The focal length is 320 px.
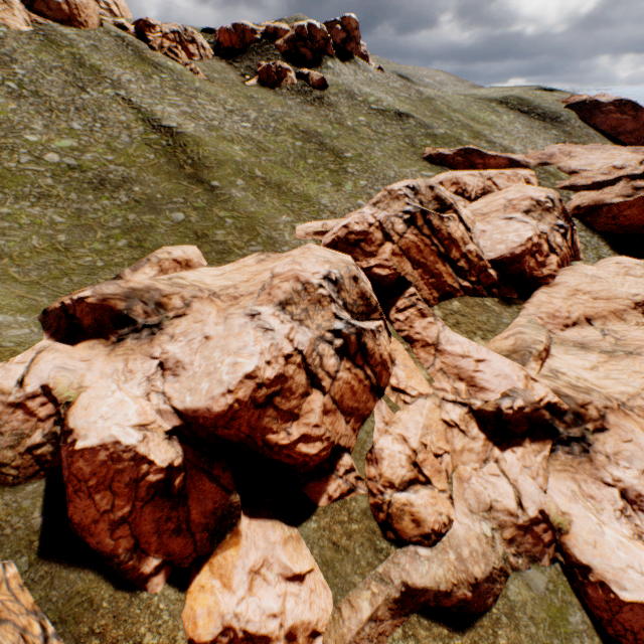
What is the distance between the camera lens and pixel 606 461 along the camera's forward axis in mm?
19453

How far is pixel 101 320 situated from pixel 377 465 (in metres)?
18.8

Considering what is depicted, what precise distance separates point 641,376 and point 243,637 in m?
28.8

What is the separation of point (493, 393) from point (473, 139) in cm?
5383

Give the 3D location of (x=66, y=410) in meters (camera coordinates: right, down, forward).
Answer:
(-12.61, 4.35, 15.91)

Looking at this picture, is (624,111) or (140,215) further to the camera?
(624,111)

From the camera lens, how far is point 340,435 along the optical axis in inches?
717

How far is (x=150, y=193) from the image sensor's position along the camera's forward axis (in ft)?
102

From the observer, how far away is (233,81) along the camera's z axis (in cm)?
5453

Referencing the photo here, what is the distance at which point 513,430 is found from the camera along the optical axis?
20672mm

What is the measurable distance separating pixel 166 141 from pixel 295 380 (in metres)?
34.2

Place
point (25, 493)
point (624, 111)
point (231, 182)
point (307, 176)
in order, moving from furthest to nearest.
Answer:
point (624, 111) > point (307, 176) > point (231, 182) > point (25, 493)

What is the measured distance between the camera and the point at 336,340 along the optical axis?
1859 centimetres

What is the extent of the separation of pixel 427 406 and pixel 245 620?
48.4ft

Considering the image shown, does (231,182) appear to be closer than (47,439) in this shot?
No

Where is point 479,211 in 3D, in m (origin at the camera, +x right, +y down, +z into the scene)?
(18.71, -13.09, 38.25)

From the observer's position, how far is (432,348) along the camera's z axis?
25.0 meters

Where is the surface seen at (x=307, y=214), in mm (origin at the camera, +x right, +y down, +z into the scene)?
(-1582, -11617, 34906)

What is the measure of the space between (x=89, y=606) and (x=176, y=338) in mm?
12288

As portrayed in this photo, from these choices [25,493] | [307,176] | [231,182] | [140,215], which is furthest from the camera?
[307,176]

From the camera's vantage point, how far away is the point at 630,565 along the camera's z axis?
51.3ft

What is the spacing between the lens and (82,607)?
42.8 ft

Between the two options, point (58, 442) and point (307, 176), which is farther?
point (307, 176)
